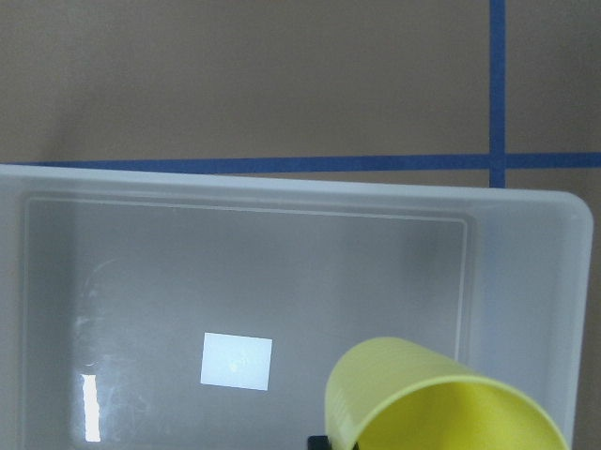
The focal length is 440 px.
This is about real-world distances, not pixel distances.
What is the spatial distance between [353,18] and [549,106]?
0.14m

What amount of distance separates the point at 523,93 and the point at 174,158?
0.23 metres

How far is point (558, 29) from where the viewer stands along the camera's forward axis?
0.27 metres

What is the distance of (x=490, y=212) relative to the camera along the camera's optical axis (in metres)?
0.28

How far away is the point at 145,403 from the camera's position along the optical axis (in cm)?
29.3

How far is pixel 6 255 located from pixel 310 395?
22.3cm

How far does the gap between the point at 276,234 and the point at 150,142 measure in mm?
102

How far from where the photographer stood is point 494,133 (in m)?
0.28

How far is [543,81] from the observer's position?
276mm

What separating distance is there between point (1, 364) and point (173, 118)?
7.95 inches

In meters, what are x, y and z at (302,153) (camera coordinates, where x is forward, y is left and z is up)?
(0.283, -0.001, 0.048)

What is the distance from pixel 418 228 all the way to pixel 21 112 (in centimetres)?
27.1

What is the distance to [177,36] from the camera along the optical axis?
280 mm

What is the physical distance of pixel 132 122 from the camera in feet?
0.93

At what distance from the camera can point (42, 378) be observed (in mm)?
295

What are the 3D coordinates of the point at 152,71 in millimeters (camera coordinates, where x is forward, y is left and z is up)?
(282, 96, 101)

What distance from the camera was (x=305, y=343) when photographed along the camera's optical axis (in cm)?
28.8

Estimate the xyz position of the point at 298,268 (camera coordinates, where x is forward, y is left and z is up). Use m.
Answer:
(0.286, 0.002, -0.027)
